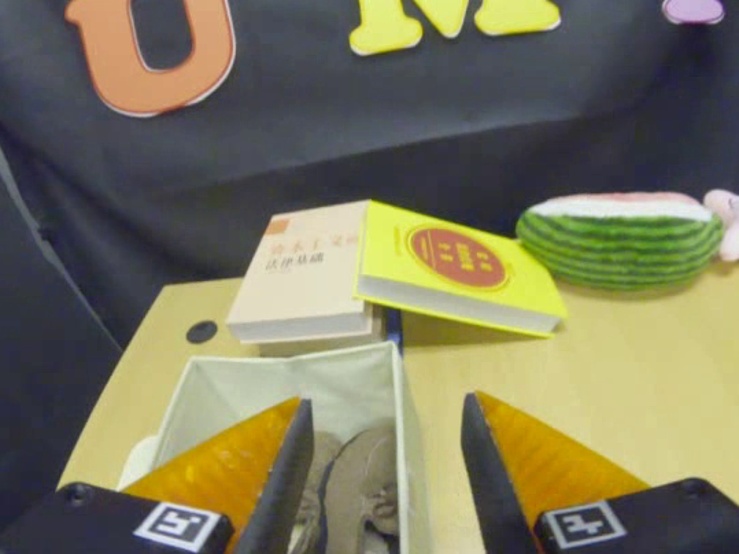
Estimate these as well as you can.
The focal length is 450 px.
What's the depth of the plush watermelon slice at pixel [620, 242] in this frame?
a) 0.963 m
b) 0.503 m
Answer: b
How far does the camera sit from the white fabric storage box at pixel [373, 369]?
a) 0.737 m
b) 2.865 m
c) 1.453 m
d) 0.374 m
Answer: d
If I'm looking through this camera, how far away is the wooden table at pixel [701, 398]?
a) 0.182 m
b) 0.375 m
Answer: b
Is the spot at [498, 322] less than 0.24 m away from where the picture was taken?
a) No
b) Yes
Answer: a
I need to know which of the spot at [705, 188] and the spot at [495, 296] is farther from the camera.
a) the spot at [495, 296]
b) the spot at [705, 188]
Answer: b
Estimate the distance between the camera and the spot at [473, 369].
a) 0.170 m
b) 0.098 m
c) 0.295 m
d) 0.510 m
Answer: d
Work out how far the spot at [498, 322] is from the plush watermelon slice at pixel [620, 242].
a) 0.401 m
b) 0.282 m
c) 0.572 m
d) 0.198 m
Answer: d
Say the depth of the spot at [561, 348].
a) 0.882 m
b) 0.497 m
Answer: b
